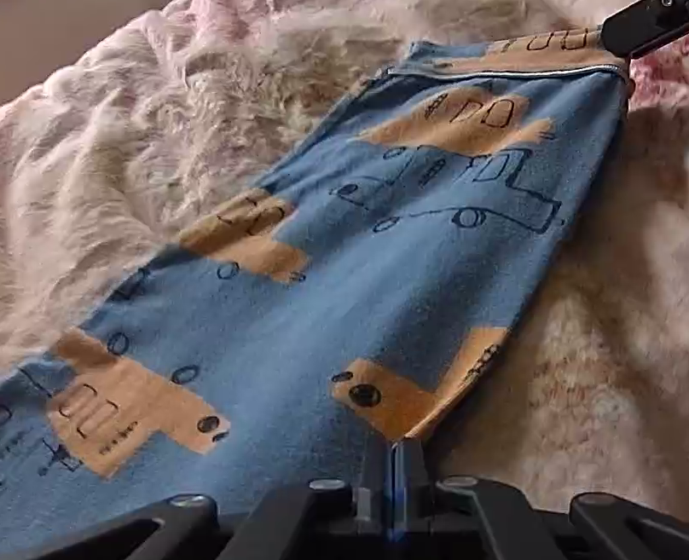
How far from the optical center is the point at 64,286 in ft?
0.940

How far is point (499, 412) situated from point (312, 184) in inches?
5.69

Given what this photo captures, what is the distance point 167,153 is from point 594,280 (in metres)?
0.254

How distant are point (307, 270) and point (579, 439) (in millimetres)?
126

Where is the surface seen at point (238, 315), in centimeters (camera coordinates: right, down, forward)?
(-4.1, 1.4, 24.3)

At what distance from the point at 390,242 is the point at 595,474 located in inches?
4.71

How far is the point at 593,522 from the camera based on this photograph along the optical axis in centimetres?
8.0

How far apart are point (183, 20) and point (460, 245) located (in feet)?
1.229

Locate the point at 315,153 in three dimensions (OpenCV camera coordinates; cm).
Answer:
(-1.4, -6.0, 30.1)

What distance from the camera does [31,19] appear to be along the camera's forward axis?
1393mm

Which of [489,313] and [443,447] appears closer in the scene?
[443,447]

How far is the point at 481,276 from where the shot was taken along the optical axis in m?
0.212

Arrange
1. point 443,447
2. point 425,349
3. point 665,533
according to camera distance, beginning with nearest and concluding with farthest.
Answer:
point 665,533
point 443,447
point 425,349

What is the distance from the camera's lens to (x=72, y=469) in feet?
0.685

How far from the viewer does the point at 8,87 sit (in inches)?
55.97

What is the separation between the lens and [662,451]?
0.157 metres

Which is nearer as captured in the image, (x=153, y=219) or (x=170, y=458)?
(x=170, y=458)

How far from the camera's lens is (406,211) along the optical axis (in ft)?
0.830

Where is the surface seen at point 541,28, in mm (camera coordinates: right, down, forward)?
(116, -153, 348)

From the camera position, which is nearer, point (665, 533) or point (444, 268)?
point (665, 533)

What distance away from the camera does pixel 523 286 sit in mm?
202

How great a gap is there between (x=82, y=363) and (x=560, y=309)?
0.186 m

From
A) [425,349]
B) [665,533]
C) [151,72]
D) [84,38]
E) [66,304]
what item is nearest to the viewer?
[665,533]
